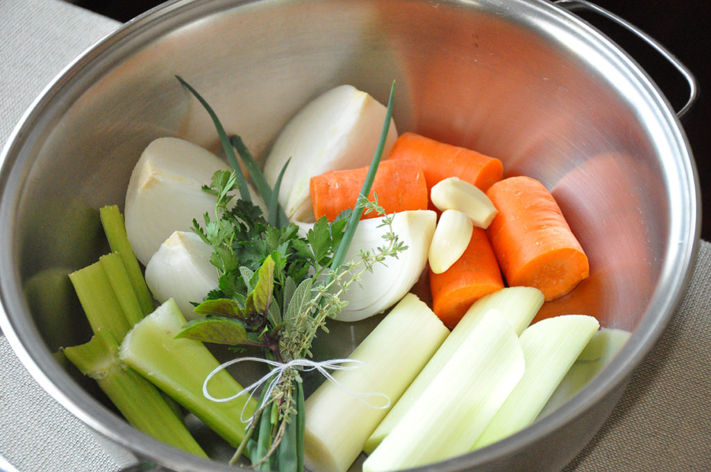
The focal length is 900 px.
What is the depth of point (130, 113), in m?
0.51
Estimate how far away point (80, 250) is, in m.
0.49
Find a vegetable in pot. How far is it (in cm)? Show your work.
Location: (326, 144)
Endpoints: (279, 190), (373, 98)
Size in the image = sqrt((373 - 279)^2 + (190 - 98)^2) = 132 px
Real size ≈ 7.9 cm
Distance = focal length * real size / size in the image = 900 * 7.9 / 132 = 53.9 cm
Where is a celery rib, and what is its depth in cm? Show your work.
Location: (185, 371)
Endpoints: (139, 323), (244, 435)
Size in the image = sqrt((244 - 139)^2 + (435 - 323)^2) = 154 px
Real size ≈ 7.7 cm
Distance = focal length * real size / size in the image = 900 * 7.7 / 154 = 45.0 cm
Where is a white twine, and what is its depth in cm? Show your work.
Location: (279, 374)
Endpoints: (203, 382), (389, 396)
Size in the image = sqrt((389 - 203)^2 + (396 - 382)^2) = 187 px
Real size ≈ 9.2 cm
Distance = focal length * real size / size in the image = 900 * 9.2 / 187 = 44.3 cm
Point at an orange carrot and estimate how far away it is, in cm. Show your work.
Location: (534, 238)
Endpoints: (502, 181), (564, 293)
Size in the image = sqrt((564 - 502)^2 + (293 - 181)^2) = 128 px
Real size ≈ 7.3 cm
Distance = focal length * real size / size in the image = 900 * 7.3 / 128 = 51.3 cm
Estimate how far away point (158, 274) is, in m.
0.48
